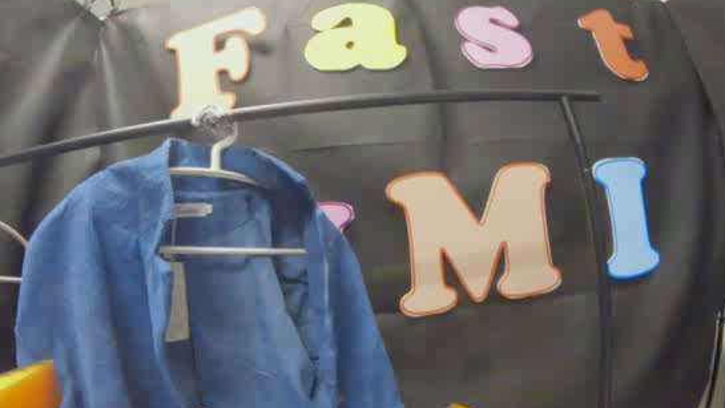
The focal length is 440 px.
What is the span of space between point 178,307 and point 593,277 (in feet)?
2.62

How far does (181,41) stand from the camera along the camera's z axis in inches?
37.44

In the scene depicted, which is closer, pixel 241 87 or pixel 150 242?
pixel 150 242

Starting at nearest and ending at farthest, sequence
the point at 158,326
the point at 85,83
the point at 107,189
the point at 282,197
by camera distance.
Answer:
the point at 158,326, the point at 107,189, the point at 282,197, the point at 85,83

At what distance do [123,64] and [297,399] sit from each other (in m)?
1.00

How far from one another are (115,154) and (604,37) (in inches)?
51.25

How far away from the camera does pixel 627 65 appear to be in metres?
0.94

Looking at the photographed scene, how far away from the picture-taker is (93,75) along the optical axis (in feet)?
2.99

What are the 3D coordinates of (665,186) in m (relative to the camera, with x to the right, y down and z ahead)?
(0.745, -0.068, 0.848)

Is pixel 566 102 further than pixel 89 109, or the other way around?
pixel 89 109

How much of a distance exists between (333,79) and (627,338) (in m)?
0.93

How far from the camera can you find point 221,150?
0.47 m

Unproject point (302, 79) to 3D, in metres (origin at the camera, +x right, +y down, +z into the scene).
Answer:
(-0.130, -0.324, 0.922)

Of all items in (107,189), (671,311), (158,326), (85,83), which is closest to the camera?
(158,326)

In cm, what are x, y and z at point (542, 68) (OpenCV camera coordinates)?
(44.7, -38.6, 94.0)

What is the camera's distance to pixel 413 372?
0.75 meters

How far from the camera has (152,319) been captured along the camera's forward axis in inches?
12.09

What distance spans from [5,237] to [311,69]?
2.448 ft

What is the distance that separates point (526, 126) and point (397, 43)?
14.67 inches

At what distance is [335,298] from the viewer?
517mm

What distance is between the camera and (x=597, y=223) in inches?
19.64

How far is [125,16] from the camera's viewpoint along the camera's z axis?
983 millimetres
